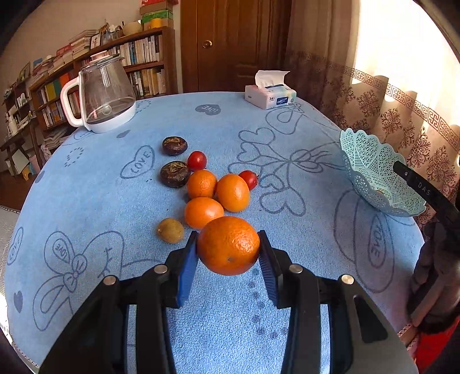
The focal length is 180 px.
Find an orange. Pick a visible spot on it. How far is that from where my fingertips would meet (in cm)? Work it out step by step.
Where the fingertips would meet: pixel (227, 236), depth ≈ 13.1 cm
Orange: pixel (229, 243), depth ≈ 9.5 cm
Forward = object depth − fingertip depth = 9.5 − 13.1 = -3.6 cm
Right of the fingertips ≈ 0.1 cm
Down from the fingertips ≈ -0.5 cm
Distance = √(forward² + right² + down²) = √((-3.6)² + 0.1² + (-0.5)²) = 3.6 cm
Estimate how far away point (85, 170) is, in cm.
24.6
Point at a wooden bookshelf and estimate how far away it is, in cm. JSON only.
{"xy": [168, 64], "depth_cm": 95.2}
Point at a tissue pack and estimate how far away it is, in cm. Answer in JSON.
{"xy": [269, 92], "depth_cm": 39.9}
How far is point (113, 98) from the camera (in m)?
0.320
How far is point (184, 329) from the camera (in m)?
0.116
